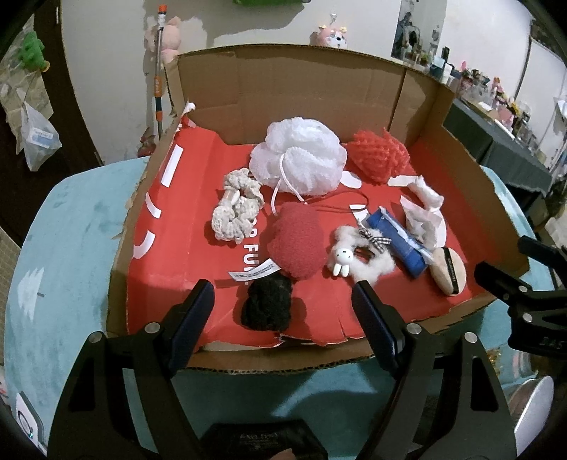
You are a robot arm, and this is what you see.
measured depth of the surface at (x=208, y=183): 21.8 cm
direct distance the surface at (x=144, y=193)–the surface at (x=297, y=273): 13.1 cm
dist the surface at (x=418, y=255) to the surface at (x=212, y=78): 28.8 cm
the surface at (x=308, y=333) observed depth: 14.1 cm
true distance the surface at (x=308, y=333) to the surface at (x=312, y=102): 25.4 cm
